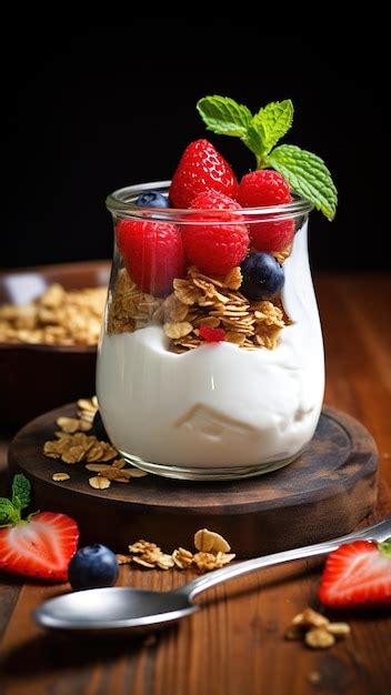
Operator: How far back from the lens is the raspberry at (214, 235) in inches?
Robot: approximately 21.4 inches
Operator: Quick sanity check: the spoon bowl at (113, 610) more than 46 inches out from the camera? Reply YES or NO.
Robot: NO
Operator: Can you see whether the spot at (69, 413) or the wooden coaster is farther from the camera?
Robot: the spot at (69, 413)
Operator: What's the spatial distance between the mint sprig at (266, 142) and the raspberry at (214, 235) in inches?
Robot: approximately 2.0 inches
